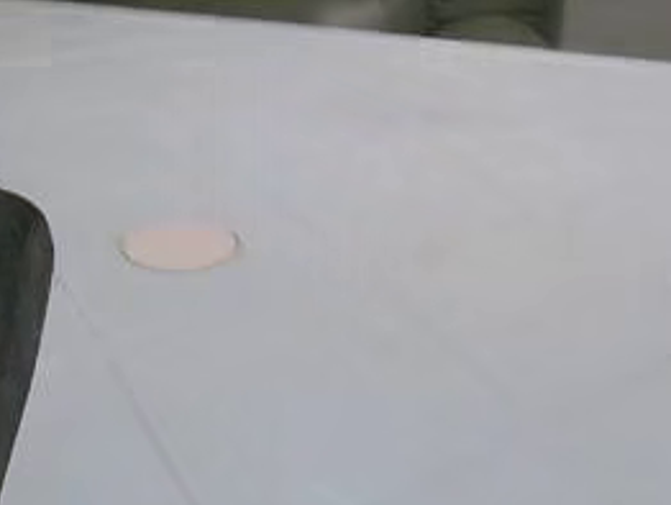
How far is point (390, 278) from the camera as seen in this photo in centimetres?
43.2

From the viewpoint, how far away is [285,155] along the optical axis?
0.56m

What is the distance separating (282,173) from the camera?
530 millimetres

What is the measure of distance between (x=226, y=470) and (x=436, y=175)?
267 mm

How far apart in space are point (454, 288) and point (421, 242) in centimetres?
4.2

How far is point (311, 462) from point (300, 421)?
2.1 centimetres

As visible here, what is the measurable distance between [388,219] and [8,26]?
0.48 meters

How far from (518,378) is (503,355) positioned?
0.01 m

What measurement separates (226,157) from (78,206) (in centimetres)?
9.9

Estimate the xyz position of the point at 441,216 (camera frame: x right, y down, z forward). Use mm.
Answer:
(49, -18, 493)

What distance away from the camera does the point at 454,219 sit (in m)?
0.49

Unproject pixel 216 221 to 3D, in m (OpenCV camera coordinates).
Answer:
(-0.054, -0.015, 0.468)

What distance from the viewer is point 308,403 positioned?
1.137 feet

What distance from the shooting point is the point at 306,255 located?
0.45 metres

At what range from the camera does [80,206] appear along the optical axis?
0.47m

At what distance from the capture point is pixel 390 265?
0.44 meters

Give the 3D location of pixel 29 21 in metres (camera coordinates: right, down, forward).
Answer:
(-0.253, -0.190, 0.840)

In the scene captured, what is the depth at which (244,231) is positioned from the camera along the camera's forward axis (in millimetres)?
462
